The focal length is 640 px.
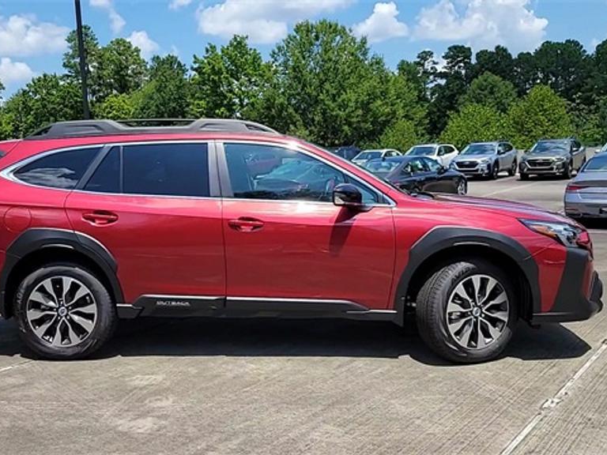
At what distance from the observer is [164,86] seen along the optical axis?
7119cm

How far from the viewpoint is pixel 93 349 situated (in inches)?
191

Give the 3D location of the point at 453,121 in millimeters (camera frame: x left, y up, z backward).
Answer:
(-12415, 8835, -53994)

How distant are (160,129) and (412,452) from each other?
316 cm

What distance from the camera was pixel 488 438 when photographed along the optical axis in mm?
3562

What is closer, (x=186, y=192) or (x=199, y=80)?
(x=186, y=192)

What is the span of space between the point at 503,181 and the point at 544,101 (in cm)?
2495

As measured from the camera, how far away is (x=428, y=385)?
14.3 feet

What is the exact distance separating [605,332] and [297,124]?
174ft

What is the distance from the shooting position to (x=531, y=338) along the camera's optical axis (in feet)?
17.8

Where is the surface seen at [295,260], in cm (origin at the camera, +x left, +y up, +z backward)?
(6, -24, -471)

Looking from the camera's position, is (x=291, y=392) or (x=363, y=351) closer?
(x=291, y=392)

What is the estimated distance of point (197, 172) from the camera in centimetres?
489

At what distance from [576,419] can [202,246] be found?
2.69 meters

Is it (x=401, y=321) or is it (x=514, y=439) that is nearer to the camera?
(x=514, y=439)

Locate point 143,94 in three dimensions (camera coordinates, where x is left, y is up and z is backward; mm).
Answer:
(18867, 15700, -74782)

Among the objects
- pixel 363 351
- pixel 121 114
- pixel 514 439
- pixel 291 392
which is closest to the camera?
pixel 514 439

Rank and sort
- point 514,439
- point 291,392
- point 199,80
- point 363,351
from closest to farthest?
1. point 514,439
2. point 291,392
3. point 363,351
4. point 199,80

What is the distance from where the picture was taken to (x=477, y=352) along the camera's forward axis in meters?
4.76

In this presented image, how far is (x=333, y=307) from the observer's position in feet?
15.6

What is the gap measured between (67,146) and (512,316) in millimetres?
3670

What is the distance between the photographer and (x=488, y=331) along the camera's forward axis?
4788mm

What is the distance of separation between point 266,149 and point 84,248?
1.57 m
